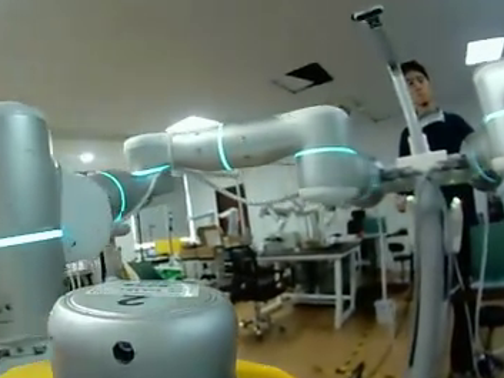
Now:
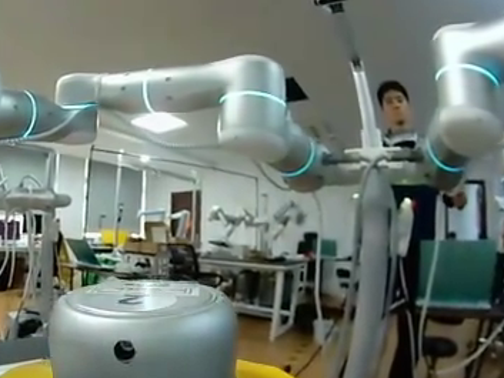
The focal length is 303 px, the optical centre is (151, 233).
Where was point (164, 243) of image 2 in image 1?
[220, 245]
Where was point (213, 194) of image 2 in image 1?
[256, 186]
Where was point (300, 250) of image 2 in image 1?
[351, 230]
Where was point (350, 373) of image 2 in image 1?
[420, 359]
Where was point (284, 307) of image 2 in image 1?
[345, 292]
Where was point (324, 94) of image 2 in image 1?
[349, 73]
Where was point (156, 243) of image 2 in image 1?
[212, 246]
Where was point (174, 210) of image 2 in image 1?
[221, 209]
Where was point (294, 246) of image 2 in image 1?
[345, 226]
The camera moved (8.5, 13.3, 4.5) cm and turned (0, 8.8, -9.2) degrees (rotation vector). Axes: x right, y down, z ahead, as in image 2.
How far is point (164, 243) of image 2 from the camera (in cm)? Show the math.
Match in image 1: (220, 245)
Lens distortion: small
Corrected for the turn = (220, 245) rotated by (0, -8.8, 9.2) degrees = (170, 252)
Shift in y = 252 − 243 = 9 px, too small to triangulate
Depth by eye ≈ 413.0 cm
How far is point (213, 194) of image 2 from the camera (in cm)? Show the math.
Match in image 1: (256, 186)
Lens distortion: too large to triangulate
Depth by eye ≈ 491.7 cm
